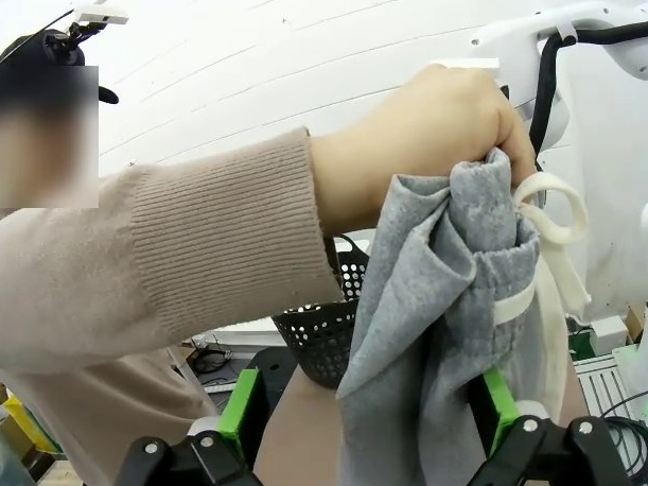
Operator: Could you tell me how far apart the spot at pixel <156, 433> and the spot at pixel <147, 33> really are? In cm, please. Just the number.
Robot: 199
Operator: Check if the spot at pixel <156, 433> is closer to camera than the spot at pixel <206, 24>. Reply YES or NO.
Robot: YES.
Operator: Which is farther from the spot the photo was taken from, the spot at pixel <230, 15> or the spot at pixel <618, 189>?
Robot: spot at pixel <230, 15>
